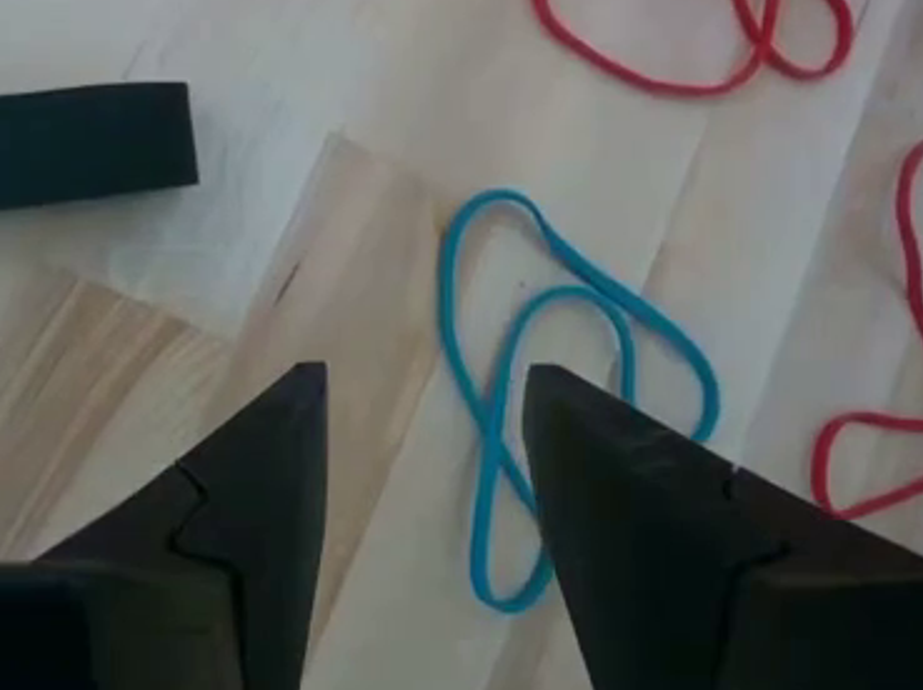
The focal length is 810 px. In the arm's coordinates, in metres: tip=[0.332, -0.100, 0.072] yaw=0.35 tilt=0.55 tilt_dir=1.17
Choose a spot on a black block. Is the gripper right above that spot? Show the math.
Black block: at (21, 146)
Spot straight below the gripper: (288, 362)
Error right in the image ≈ -0.052 m
Error up in the image ≈ 0.039 m
Image right, in the arm's axes = (cos(yaw), sin(yaw)) = (cos(0.35), sin(0.35)) = (0.939, 0.343)
Image up, in the arm's axes = (-sin(yaw), cos(yaw)) = (-0.343, 0.939)
Move = error right * image right + error up * image up = -0.052 * (0.939, 0.343) + 0.039 * (-0.343, 0.939) = (-0.062, 0.019) m
Target = tip + move = (0.332, -0.100) + (-0.062, 0.019) = (0.270, -0.081) m
Distance to move = sqrt((-0.062)^2 + 0.019^2) = 0.065 m
Lined up (within 0.02 m)? 0.065 >= 0.02, so no
